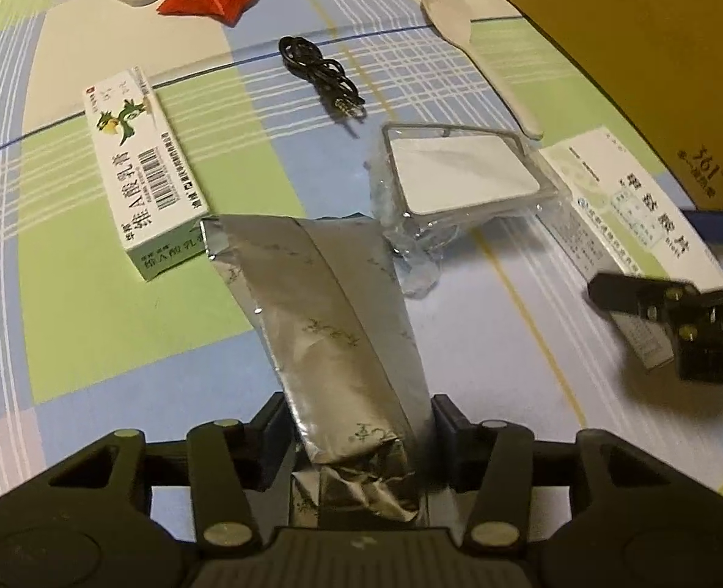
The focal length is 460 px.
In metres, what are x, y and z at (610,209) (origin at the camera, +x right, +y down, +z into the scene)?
(0.121, -0.041, 0.196)

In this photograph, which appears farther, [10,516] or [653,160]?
[653,160]

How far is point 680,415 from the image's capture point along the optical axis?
182 millimetres

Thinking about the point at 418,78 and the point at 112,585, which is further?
the point at 418,78

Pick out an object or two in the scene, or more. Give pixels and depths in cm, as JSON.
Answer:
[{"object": "checked tablecloth", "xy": [35, 333], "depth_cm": 16.9}, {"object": "silver foil pouch", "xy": [322, 296], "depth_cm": 12.4}, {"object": "green-white ointment box", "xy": [145, 174], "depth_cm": 17.8}, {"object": "tablet box", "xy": [616, 198], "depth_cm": 20.0}]

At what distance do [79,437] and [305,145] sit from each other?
176mm

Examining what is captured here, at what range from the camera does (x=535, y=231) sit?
0.215 metres

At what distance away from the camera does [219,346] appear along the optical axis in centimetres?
17.7

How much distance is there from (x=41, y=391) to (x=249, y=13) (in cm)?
27.1

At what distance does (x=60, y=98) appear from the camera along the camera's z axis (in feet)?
0.746

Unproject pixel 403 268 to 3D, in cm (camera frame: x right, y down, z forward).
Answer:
(1.8, -1.1, 19.8)

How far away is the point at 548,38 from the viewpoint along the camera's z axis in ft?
0.986

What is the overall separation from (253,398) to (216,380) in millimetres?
16

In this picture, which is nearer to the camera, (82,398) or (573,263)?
(82,398)

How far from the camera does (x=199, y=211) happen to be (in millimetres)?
172

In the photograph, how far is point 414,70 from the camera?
0.260m

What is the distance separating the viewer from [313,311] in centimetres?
12.1

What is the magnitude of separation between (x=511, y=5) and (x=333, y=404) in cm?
36.4
